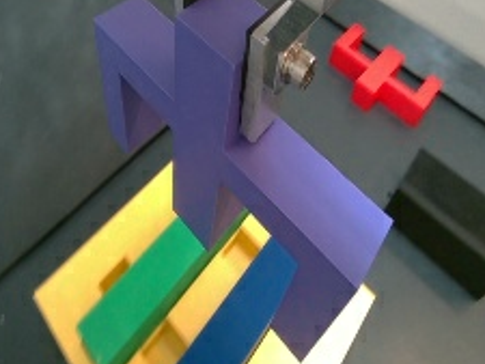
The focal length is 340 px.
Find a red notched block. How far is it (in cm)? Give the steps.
Pixel: (376, 78)
Edge pixels: (360, 107), (398, 51)
Apparent span = √((398 - 360)² + (107 - 51)²) = 68 px
Physical span ≈ 10.5 cm
Distance = focal length × physical span / apparent span = 340 × 10.5 / 68 = 52.5 cm
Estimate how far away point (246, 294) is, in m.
0.29
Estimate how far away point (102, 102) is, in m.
0.43
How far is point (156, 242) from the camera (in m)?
0.31
